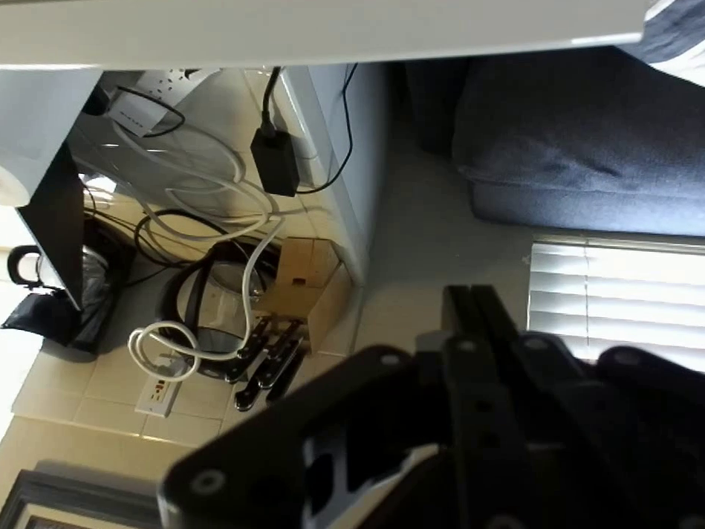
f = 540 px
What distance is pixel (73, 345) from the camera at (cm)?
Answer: It's 103.0 cm away.
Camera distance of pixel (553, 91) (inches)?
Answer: Pixel (553, 91) sits about 32.6 in away.
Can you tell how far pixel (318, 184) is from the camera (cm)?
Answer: Around 82.0 cm.
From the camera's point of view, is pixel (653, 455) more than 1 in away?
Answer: yes
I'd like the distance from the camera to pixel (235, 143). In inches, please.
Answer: Maybe 30.0 in.
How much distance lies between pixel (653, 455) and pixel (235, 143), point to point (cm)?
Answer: That's roughly 73.7 cm.
